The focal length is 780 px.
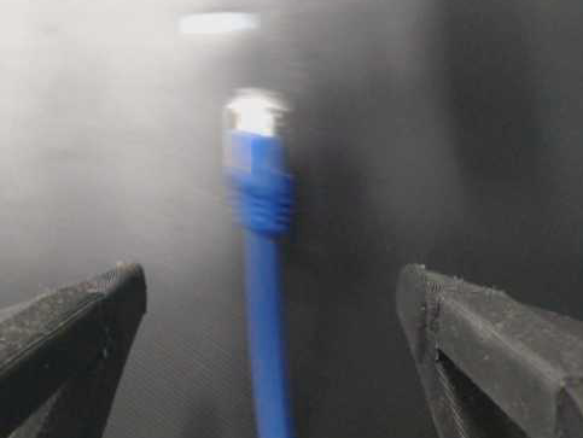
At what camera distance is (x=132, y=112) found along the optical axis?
20.5cm

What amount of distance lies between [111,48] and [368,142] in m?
0.07

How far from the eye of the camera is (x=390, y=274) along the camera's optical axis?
0.622 feet

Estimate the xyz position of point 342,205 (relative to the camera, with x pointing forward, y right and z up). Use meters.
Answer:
(0.195, 0.013, 0.003)

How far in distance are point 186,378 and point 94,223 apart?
0.05 metres

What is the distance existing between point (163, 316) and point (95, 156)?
1.85 inches

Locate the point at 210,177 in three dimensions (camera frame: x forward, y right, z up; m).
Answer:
(0.200, -0.021, 0.010)

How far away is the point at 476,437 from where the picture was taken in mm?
126

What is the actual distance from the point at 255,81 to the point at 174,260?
0.05 meters

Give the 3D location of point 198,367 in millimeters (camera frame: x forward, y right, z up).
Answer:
(182, -22, -35)

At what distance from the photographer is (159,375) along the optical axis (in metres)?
0.18

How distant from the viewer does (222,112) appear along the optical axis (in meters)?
0.21

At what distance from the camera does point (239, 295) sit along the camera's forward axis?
188 mm

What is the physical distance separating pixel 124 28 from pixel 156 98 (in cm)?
2.0

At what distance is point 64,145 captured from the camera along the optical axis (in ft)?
0.66

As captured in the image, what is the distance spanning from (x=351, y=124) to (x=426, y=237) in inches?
1.36

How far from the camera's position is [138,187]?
19.9 cm

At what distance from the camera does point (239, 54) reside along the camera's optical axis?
0.21 m
